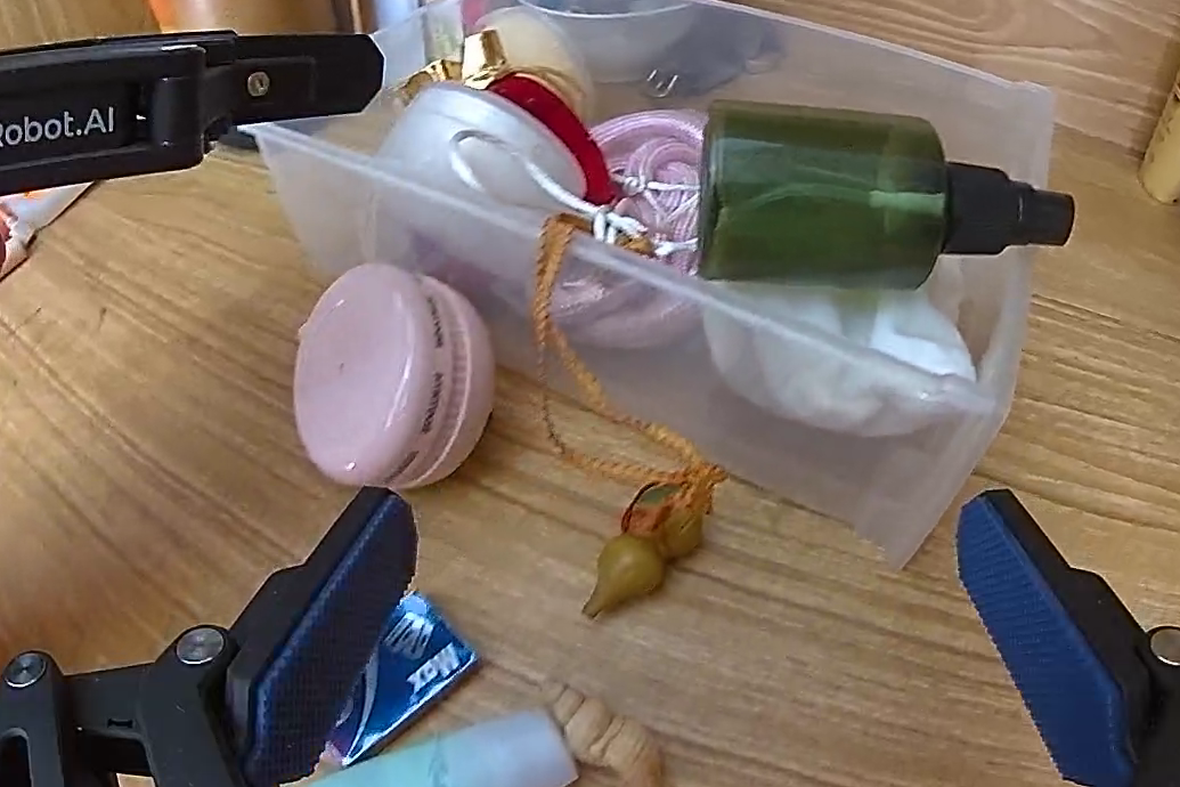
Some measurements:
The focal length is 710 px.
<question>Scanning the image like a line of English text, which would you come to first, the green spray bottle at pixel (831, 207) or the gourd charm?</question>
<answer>the gourd charm</answer>
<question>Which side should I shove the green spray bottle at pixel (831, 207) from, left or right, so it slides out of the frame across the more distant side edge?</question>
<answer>right</answer>
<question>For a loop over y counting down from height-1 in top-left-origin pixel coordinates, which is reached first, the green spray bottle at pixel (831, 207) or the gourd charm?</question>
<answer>the gourd charm</answer>
